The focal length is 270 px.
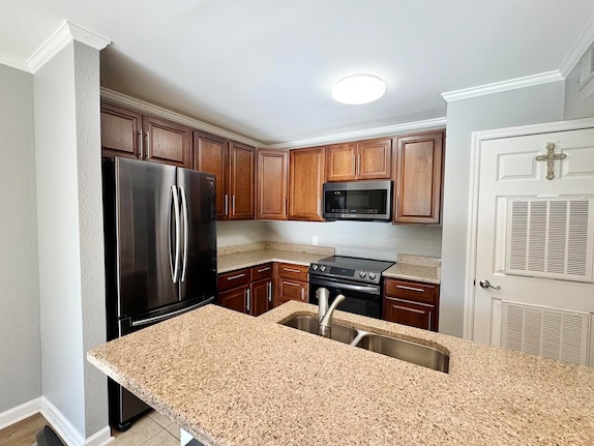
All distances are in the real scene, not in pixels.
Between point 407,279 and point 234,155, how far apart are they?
7.34 ft

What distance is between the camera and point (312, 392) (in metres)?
0.75

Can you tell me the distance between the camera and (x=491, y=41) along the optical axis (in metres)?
1.56

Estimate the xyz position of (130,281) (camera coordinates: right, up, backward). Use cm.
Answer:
(-108, -38, -177)

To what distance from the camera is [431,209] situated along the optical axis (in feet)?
8.52

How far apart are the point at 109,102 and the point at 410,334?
2440mm

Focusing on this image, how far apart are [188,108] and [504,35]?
2.38 metres

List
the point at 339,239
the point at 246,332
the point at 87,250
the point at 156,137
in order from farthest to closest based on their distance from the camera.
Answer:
the point at 339,239
the point at 156,137
the point at 87,250
the point at 246,332

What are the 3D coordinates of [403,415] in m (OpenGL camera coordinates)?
(0.26, -0.47, -0.67)

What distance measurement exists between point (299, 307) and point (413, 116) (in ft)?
7.28

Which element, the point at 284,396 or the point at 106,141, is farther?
the point at 106,141

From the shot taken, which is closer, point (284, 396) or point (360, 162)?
point (284, 396)

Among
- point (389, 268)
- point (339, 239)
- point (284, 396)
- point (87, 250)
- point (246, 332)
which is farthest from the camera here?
point (339, 239)

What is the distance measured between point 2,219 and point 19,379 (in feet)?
3.67

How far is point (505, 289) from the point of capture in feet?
6.71

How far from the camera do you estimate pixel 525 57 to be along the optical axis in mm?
1700

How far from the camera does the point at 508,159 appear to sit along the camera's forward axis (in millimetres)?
2008

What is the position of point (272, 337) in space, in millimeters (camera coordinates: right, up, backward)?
(-95, -450, -1068)

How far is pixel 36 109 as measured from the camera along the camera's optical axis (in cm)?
187

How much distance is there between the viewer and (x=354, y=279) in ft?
8.97

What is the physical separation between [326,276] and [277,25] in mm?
2218

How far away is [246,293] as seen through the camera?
299 cm

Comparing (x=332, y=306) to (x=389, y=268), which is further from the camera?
(x=389, y=268)
